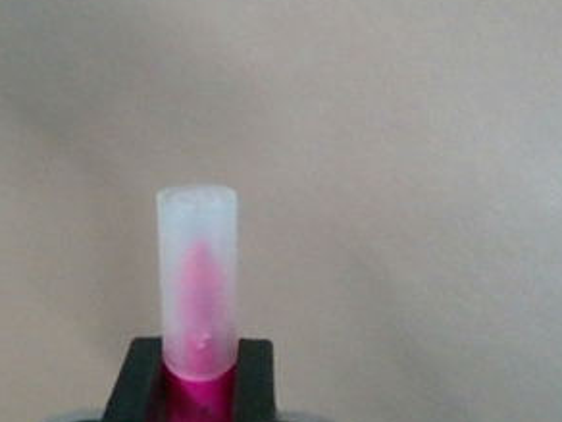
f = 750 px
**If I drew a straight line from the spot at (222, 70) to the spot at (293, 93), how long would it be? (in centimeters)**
Roughly 2.7 centimeters

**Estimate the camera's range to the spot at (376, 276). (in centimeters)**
Roughly 28.1 centimeters

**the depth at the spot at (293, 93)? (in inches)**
Roughly 10.5 inches

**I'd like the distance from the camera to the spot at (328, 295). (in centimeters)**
Roughly 28.5 centimeters

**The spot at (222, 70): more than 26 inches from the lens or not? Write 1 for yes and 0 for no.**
0

